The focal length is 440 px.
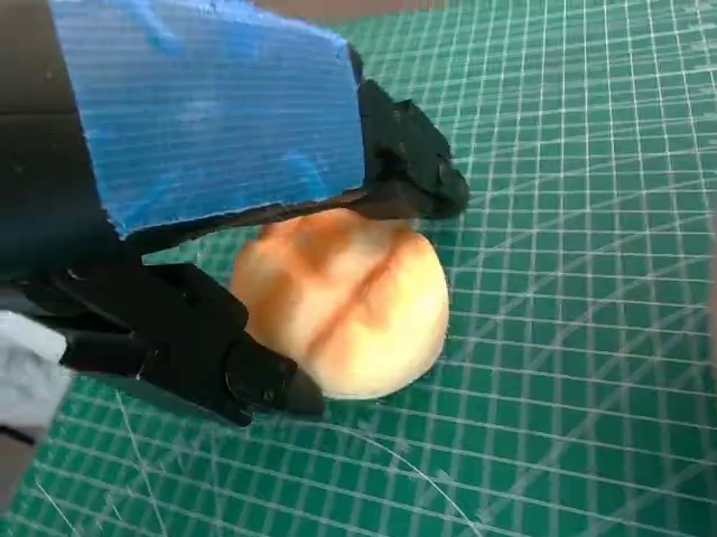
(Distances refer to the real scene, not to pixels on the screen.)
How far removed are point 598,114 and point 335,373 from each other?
0.170m

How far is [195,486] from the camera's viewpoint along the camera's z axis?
161mm

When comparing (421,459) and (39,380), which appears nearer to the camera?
(421,459)

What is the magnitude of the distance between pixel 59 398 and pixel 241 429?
0.326 ft

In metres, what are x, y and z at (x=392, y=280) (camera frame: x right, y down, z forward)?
(0.010, 0.003, 0.126)

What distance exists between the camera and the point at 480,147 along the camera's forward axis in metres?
0.208

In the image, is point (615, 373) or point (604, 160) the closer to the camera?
point (615, 373)

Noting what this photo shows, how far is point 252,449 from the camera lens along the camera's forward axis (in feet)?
0.531

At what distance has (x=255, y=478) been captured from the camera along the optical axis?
6.13 inches

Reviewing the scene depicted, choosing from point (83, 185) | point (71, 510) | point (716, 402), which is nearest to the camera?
point (83, 185)

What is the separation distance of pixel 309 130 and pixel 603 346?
0.126 m

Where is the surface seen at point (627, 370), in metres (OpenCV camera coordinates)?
(0.087, 0.032, 0.139)

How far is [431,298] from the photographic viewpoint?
0.419 feet

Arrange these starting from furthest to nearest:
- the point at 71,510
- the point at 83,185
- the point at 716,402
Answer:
the point at 71,510 > the point at 716,402 > the point at 83,185

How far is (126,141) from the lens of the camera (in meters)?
0.053

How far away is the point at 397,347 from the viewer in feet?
0.408

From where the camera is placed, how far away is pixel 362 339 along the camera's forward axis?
123mm

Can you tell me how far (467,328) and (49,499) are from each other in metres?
0.180

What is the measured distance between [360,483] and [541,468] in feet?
0.188

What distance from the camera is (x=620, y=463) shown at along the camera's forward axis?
12.7 centimetres

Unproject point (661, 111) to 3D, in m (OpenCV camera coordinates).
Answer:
(0.132, -0.070, 0.189)

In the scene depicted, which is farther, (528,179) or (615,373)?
(528,179)

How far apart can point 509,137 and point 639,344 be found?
0.110 m
